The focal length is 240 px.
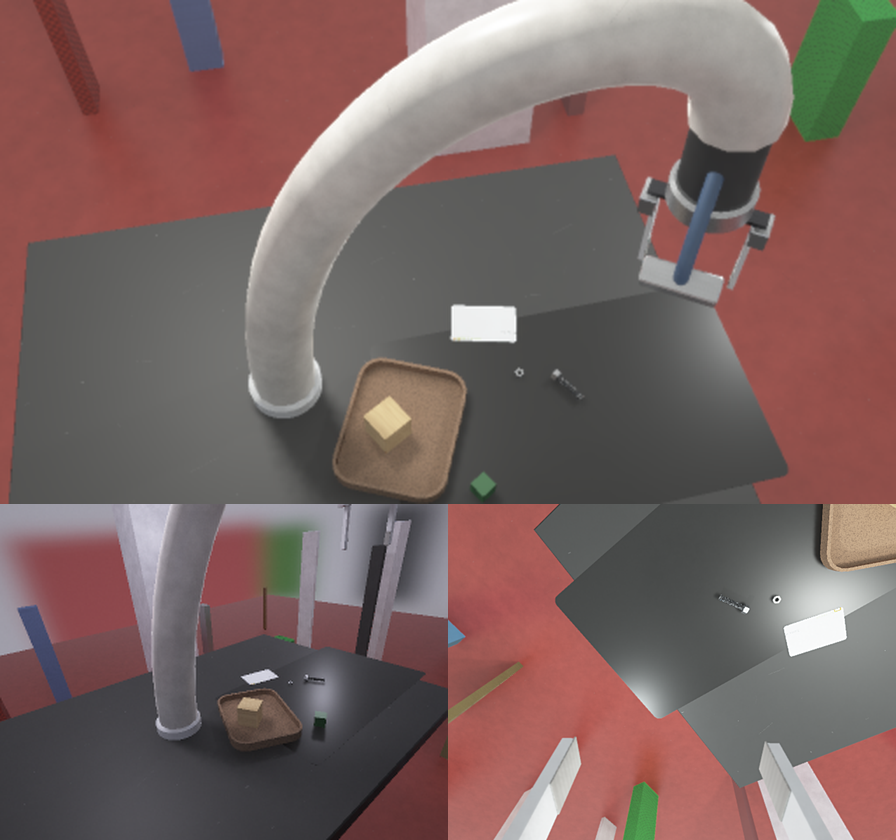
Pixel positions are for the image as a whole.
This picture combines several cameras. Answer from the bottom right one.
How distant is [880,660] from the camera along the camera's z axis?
409mm

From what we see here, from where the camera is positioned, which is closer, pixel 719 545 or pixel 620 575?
pixel 719 545

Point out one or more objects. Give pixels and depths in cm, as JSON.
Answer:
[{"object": "tray", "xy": [864, 525], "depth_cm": 32.2}, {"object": "nut", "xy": [777, 600], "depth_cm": 36.9}, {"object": "bolt", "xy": [735, 604], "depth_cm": 36.6}, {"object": "card", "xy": [816, 632], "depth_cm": 39.1}]

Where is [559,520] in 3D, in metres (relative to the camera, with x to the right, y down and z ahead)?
(-0.158, -0.211, 0.332)

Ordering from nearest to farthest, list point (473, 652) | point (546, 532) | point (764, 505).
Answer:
point (764, 505)
point (546, 532)
point (473, 652)

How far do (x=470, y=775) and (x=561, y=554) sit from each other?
236.4 centimetres

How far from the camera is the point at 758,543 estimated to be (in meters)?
0.338

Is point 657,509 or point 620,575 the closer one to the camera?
point 657,509

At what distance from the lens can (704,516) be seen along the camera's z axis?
1.065 feet

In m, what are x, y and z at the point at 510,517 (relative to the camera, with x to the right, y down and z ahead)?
(-0.764, -0.731, 1.115)

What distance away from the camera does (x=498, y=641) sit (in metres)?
1.406

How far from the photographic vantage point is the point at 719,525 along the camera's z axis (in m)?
0.330

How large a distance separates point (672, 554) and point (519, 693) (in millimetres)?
1596

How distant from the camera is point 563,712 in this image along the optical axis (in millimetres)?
1619

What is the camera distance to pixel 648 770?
1.826 m

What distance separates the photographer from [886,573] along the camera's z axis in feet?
1.150

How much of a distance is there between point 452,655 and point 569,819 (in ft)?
5.282

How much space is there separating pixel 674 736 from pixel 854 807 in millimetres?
1479
